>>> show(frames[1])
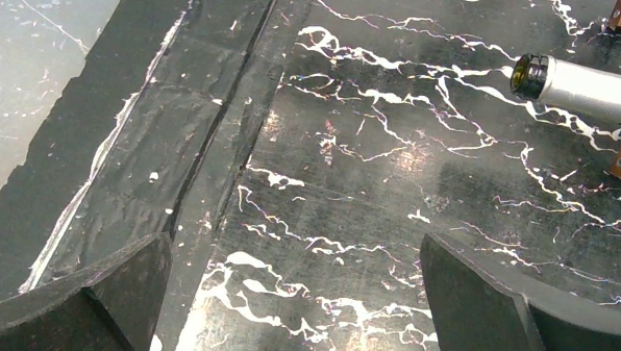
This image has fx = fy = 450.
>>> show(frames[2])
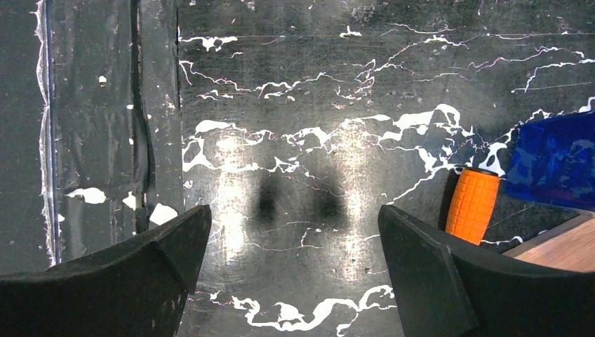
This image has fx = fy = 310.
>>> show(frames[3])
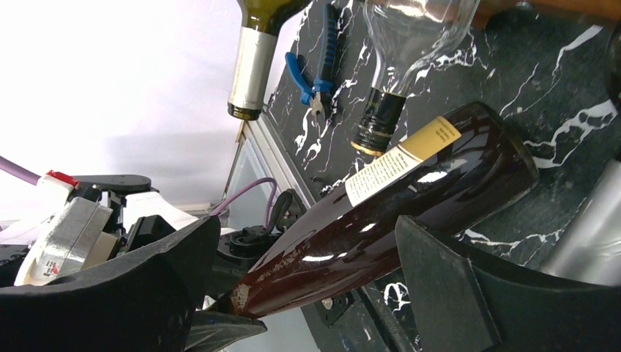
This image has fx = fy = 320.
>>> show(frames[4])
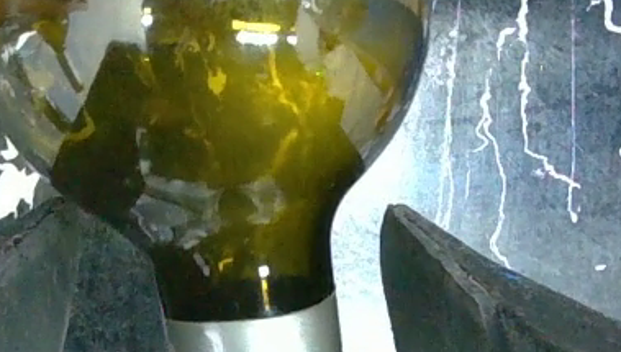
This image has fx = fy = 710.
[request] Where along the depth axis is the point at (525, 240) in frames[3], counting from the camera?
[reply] I'd say 22.6 cm.
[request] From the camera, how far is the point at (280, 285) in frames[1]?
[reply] 30.3 cm or so.
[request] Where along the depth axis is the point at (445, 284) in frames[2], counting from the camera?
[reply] About 8.3 cm from the camera.
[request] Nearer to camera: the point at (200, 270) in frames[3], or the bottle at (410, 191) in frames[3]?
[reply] The point at (200, 270) in frames[3], it seems.
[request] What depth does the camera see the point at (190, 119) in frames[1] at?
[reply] Approximately 35.0 cm.
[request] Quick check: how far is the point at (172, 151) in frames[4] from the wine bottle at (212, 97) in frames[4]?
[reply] That's roughly 1.0 cm.
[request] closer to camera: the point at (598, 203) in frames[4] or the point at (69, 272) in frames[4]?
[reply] I'd say the point at (69, 272) in frames[4].
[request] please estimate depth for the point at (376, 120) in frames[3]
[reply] The point at (376, 120) in frames[3] sits about 23.1 cm away.
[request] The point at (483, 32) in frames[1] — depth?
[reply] That's 40.5 cm.
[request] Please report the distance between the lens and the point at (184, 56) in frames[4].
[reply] I'd estimate 9.0 cm.
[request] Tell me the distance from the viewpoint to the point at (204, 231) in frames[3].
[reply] The depth is 12.8 cm.
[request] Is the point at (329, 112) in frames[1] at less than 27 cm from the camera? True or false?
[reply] false
